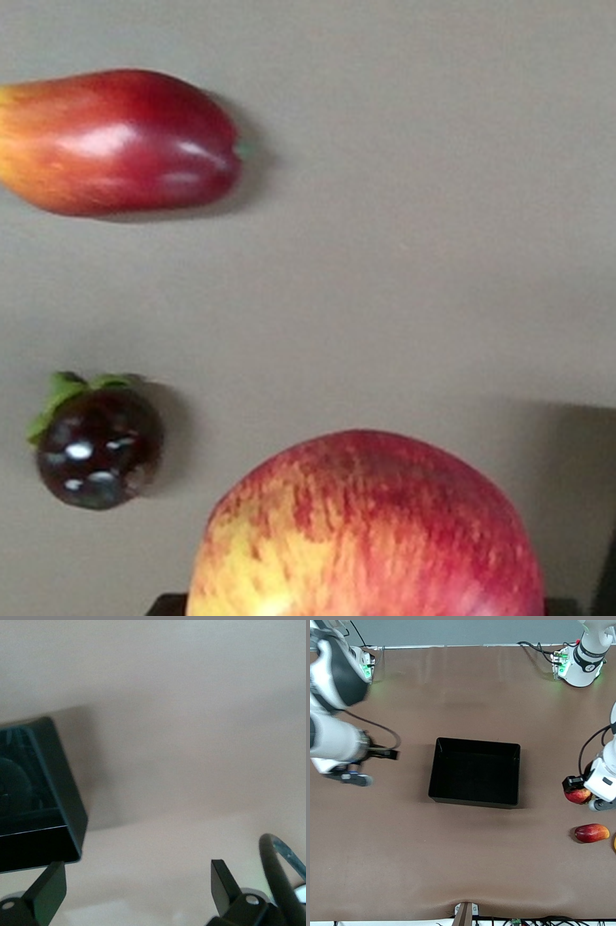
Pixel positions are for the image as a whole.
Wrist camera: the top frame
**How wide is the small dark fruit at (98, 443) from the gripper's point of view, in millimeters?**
60 mm.

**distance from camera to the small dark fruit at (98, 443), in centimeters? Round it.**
38 cm.

